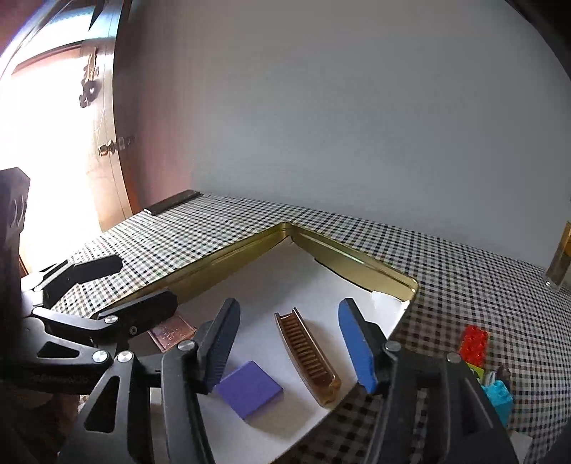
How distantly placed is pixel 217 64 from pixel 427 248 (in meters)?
0.644

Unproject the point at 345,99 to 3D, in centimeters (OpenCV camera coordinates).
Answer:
(10.9, -27.6, 33.6)

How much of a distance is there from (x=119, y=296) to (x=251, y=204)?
34.6cm

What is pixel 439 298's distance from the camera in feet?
0.759

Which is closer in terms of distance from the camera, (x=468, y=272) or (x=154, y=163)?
(x=468, y=272)

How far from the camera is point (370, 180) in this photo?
0.394 metres

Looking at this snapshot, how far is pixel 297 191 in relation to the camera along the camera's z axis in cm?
48.5

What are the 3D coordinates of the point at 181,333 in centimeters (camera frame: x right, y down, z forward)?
(-9.9, 8.2, 17.5)

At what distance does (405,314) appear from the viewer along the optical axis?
0.533 ft

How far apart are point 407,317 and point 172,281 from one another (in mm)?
264

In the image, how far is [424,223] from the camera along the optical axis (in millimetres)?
372

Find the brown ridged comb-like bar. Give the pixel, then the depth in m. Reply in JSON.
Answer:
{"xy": [306, 353], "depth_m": 0.165}

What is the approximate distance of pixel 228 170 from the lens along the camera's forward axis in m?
0.548

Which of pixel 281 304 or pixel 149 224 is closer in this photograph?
pixel 281 304

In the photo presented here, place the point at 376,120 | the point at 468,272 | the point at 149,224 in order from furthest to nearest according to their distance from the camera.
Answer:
the point at 149,224, the point at 376,120, the point at 468,272

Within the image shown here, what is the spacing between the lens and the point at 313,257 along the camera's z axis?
292mm

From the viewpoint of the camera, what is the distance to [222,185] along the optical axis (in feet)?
1.916

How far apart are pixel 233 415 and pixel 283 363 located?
0.065 metres
